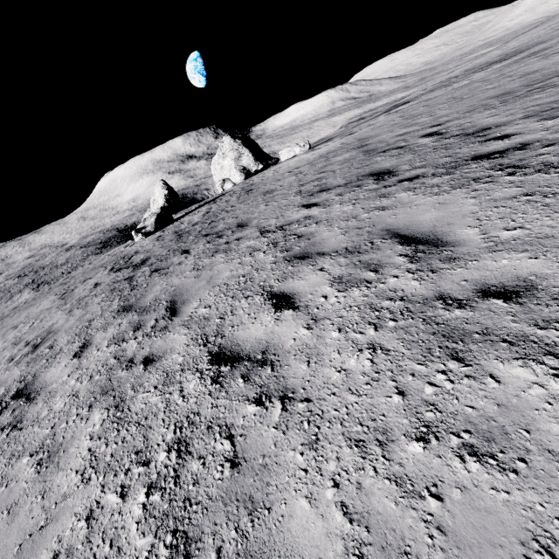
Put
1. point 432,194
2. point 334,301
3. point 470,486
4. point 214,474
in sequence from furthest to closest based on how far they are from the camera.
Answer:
point 432,194, point 334,301, point 214,474, point 470,486

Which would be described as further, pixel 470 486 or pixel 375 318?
pixel 375 318

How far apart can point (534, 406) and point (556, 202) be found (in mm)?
2740

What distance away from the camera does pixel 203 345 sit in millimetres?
3633

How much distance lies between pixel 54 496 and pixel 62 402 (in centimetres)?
168

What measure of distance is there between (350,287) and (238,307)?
165cm

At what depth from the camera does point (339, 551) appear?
4.82ft

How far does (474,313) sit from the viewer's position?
2355mm

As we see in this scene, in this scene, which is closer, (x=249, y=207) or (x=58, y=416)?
(x=58, y=416)

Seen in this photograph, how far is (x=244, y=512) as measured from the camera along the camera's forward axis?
5.93 feet

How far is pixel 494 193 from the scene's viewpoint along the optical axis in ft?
12.7

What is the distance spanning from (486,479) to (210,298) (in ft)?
13.2

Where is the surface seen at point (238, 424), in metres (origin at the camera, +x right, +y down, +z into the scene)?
(-0.35, 1.24, 2.38)

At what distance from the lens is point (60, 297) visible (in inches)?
447

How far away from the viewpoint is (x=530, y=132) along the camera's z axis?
526cm

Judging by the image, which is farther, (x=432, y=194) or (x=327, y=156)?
(x=327, y=156)

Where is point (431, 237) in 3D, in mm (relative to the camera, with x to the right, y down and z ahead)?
(1947, -541, 3570)

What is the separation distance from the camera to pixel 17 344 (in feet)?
24.6

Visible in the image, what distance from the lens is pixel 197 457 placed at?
2287 mm

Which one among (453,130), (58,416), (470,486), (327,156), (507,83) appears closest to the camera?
(470,486)

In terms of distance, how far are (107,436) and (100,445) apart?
0.31ft

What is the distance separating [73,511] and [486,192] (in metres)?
5.90

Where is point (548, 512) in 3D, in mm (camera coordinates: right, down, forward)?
(1245, 1075, 1291)
